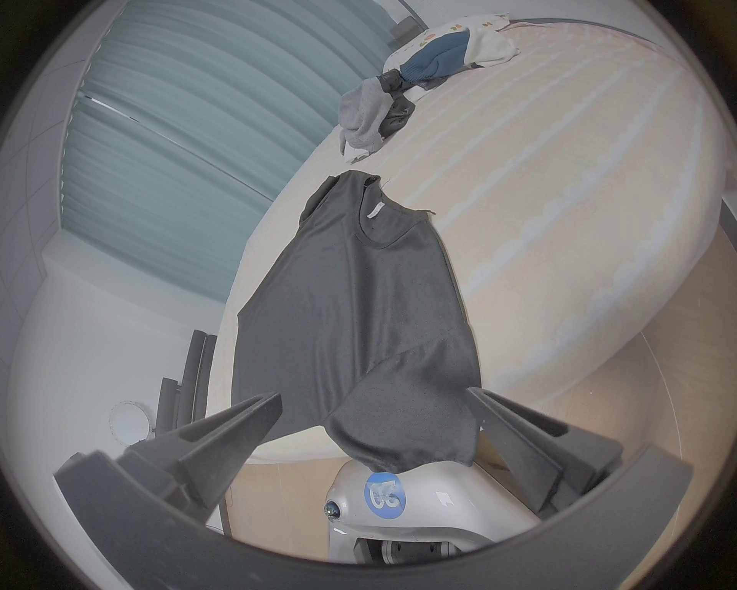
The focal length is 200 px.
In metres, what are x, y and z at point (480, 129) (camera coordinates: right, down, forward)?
(0.154, -0.229, 0.201)

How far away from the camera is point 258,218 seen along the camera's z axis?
5.211 feet

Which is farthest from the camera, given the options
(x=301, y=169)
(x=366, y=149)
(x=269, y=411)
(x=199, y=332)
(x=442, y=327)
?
(x=199, y=332)

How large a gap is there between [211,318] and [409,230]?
275.2cm

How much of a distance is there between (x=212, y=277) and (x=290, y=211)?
1948 millimetres

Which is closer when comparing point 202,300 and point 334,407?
point 334,407

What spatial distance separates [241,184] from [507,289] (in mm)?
1884

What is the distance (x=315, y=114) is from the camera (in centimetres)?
108.3

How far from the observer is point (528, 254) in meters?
0.126

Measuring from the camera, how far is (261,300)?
1.676 ft

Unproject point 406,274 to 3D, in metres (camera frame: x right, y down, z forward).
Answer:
(0.040, -0.022, 0.204)

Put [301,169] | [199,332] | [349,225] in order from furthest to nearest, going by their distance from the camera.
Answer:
[199,332] → [301,169] → [349,225]

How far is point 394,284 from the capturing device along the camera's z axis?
21.2 centimetres

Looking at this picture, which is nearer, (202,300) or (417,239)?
(417,239)

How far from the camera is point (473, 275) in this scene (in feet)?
0.511

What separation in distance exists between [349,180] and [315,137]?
4.211ft

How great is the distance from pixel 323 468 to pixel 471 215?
100.7 cm

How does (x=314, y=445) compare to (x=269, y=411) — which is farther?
(x=314, y=445)

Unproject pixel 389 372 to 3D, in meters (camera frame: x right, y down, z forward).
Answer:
(0.020, 0.070, 0.174)

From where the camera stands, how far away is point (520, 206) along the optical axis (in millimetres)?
140

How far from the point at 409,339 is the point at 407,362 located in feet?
0.068

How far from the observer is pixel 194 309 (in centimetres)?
192.0

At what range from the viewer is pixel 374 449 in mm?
170
